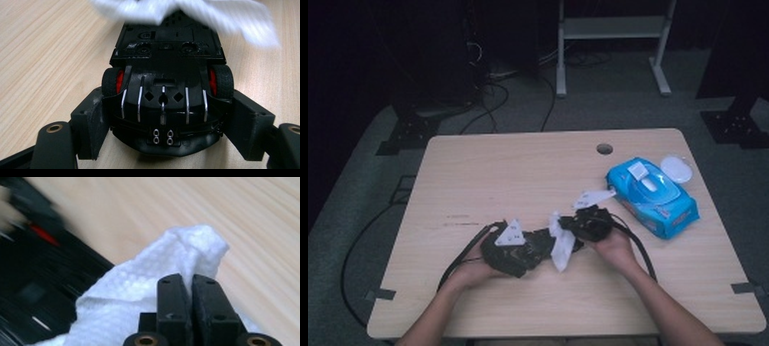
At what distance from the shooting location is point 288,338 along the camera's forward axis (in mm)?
136

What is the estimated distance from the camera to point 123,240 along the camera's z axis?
184mm

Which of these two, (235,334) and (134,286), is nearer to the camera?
(235,334)

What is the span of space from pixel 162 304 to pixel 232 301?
85mm

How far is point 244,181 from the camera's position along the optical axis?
215 millimetres

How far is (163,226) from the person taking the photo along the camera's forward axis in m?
0.190

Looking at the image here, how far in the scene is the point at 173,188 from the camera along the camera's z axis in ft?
0.700

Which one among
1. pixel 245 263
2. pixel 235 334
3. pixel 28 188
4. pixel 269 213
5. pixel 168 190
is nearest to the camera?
pixel 235 334

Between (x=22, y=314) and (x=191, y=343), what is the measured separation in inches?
3.24

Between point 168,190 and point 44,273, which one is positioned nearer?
point 44,273

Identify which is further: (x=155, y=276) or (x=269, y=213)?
(x=269, y=213)

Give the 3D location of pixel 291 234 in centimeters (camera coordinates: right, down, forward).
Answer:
(9.2, -1.8, 17.9)

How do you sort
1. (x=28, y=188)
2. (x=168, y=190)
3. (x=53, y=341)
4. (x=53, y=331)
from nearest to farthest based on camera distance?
(x=53, y=341)
(x=53, y=331)
(x=28, y=188)
(x=168, y=190)

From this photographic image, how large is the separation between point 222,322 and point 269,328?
8.6 cm

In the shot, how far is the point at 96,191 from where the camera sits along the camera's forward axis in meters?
0.217

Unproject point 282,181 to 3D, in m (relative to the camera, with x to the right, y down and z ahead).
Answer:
(0.101, -0.061, 0.212)

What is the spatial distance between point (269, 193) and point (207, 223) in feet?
0.190

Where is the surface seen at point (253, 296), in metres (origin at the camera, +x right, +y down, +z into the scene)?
(0.057, 0.020, 0.152)

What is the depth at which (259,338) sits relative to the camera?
6.6cm

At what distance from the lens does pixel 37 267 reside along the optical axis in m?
0.138

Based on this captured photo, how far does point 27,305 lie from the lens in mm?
128

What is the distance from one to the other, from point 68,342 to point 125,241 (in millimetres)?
101
